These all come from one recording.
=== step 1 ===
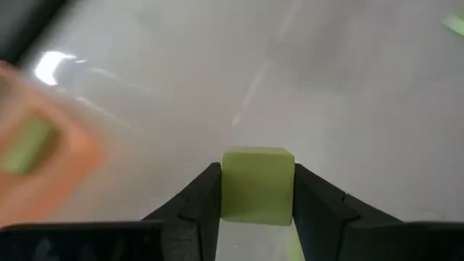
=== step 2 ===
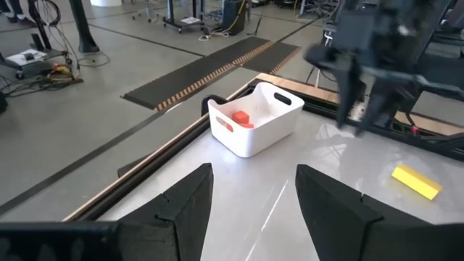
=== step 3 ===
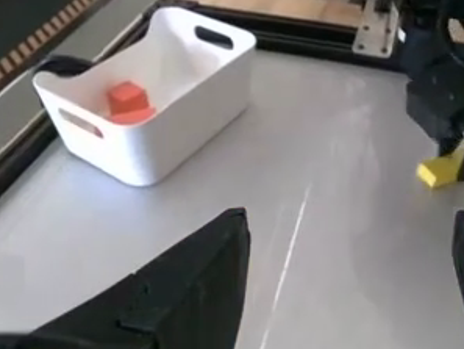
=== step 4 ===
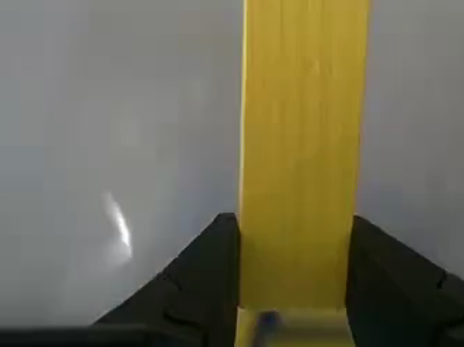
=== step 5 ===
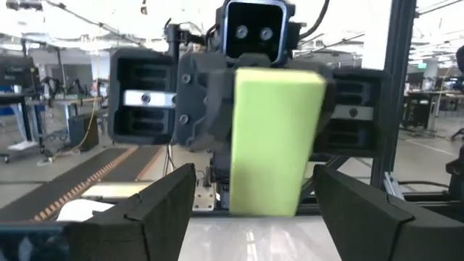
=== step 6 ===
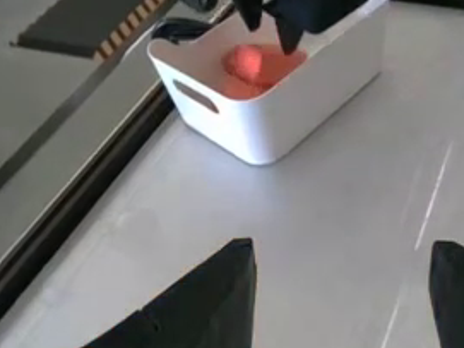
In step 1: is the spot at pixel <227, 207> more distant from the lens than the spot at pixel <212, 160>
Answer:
no
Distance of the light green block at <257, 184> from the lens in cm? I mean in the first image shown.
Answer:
Estimated at 10.4 cm.
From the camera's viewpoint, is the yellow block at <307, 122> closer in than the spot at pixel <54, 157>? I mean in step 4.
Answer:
yes
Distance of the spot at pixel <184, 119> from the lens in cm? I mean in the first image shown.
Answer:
It's about 27.4 cm away.
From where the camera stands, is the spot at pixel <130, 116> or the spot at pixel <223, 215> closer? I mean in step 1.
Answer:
That's the spot at pixel <223, 215>.
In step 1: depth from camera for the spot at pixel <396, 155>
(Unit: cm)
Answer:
I'd estimate 25.7 cm.
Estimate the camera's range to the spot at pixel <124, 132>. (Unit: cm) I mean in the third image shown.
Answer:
Roughly 44.8 cm from the viewpoint.
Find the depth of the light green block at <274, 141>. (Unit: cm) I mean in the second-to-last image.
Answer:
The camera is 8.6 cm from the light green block at <274, 141>.
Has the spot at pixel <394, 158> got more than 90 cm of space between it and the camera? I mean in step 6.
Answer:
no
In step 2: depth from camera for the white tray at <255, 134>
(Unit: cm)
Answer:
Close to 46.5 cm.
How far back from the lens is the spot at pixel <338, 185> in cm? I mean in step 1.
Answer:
25.1 cm, roughly.
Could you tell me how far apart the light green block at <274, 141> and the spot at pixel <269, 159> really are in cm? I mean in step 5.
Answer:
approx 0.8 cm
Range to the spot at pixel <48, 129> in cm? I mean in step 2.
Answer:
Looks like 189.1 cm.
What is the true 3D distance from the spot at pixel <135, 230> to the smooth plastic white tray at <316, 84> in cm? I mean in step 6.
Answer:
I get 19.1 cm.
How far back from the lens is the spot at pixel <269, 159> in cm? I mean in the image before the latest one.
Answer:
Approximately 8.9 cm.
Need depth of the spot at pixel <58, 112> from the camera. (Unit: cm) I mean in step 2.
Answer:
Roughly 209.1 cm from the viewpoint.
